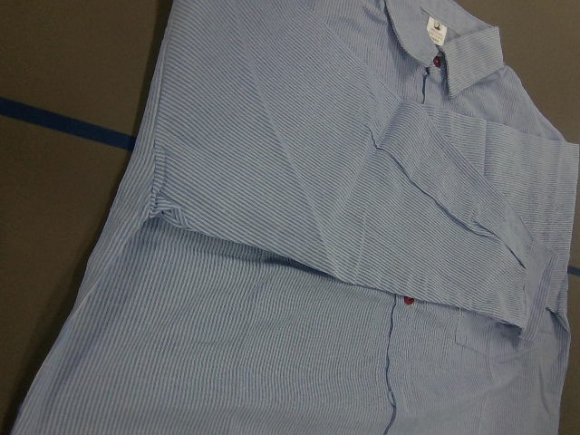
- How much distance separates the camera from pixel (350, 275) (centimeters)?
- 34.3 centimeters
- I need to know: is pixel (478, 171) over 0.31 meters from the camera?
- yep
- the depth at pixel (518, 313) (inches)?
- 17.5 inches
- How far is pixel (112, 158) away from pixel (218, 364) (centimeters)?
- 15.2 centimeters
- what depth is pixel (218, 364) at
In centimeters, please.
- 28.7 centimeters
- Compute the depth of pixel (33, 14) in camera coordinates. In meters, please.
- 0.246 meters
